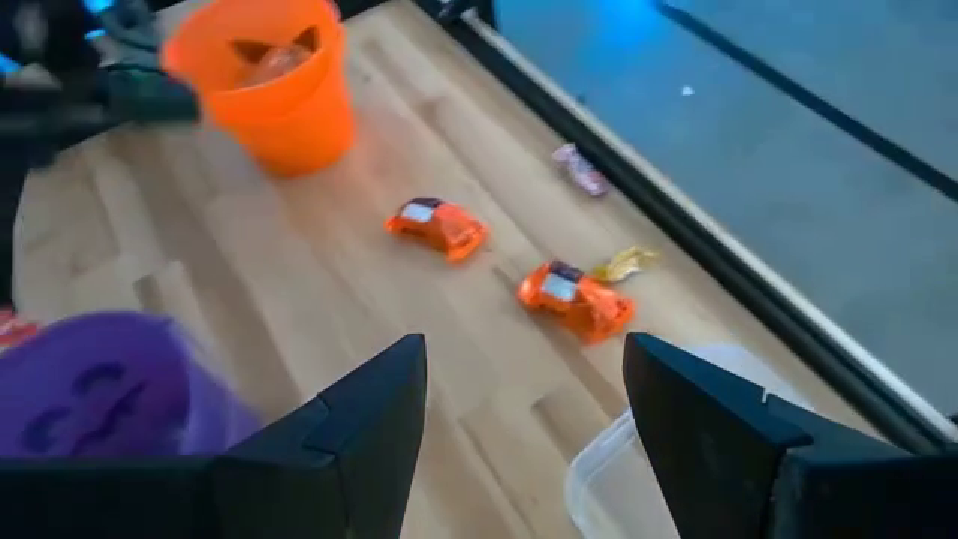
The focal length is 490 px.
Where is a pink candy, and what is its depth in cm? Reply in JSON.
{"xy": [581, 169], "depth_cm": 45.6}
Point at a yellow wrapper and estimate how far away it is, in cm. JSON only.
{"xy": [626, 262], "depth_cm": 39.6}
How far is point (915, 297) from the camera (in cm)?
127.2
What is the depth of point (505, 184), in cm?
45.7
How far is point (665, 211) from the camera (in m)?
0.418
